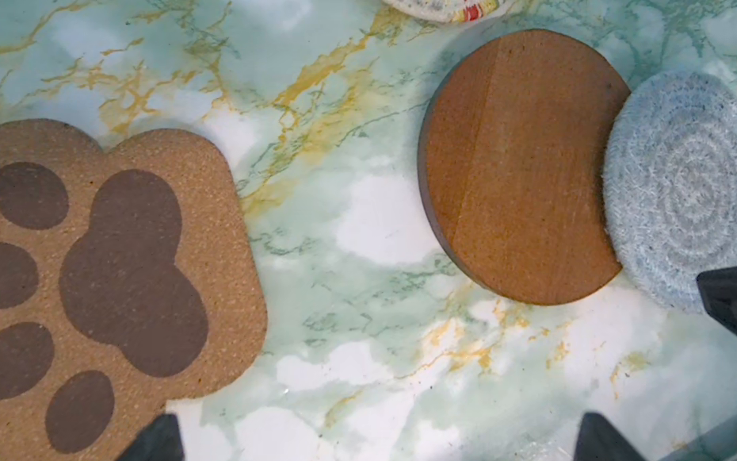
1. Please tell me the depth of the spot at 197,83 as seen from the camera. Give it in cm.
20.1 cm
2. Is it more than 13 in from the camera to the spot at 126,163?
no
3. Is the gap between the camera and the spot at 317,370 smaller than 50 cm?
yes
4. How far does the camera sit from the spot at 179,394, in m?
0.201 m
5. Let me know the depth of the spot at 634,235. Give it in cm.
23.0 cm
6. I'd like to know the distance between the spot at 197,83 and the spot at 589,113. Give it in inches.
6.6 in
